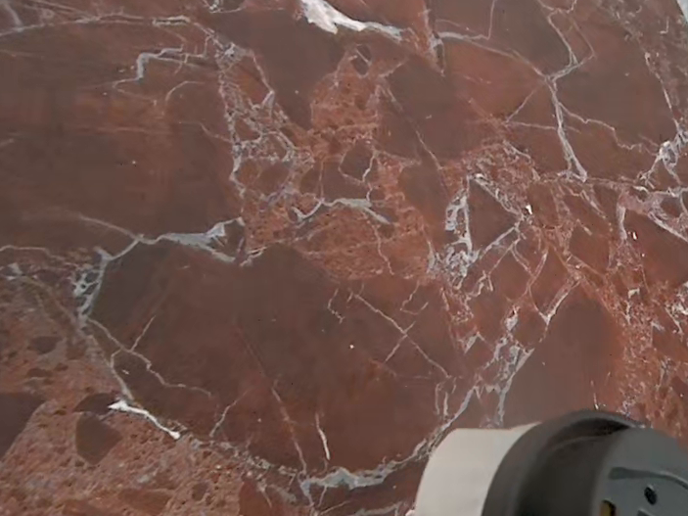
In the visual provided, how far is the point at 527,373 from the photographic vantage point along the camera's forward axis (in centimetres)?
37.7

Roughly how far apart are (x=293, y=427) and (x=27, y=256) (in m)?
0.119

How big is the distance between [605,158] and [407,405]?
0.271 metres

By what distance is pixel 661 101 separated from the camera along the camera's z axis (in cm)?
56.3

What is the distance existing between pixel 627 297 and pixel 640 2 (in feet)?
1.072

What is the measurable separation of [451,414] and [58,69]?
0.758 ft

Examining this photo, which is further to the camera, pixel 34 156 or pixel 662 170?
pixel 662 170

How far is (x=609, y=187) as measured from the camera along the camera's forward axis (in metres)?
0.481

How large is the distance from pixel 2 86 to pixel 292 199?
0.394 feet

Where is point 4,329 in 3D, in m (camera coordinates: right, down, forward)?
(-0.119, 0.027, 0.293)

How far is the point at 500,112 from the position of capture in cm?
46.2

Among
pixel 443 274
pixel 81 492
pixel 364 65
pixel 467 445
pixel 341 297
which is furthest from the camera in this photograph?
pixel 364 65

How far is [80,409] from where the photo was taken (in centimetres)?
28.8

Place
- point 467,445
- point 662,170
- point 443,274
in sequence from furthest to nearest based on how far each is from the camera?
1. point 662,170
2. point 443,274
3. point 467,445

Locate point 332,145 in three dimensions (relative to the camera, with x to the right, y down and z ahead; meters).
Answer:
(-0.002, -0.057, 0.391)

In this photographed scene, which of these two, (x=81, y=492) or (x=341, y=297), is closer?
(x=81, y=492)

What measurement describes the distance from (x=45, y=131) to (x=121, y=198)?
1.45 inches

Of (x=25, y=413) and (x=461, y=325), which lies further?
(x=461, y=325)

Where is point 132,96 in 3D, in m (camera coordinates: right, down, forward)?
(-0.090, -0.068, 0.356)

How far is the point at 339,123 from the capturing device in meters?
0.398

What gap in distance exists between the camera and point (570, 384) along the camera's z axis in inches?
15.22

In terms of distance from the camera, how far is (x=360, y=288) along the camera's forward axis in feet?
1.175

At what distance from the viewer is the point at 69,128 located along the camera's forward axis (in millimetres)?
337
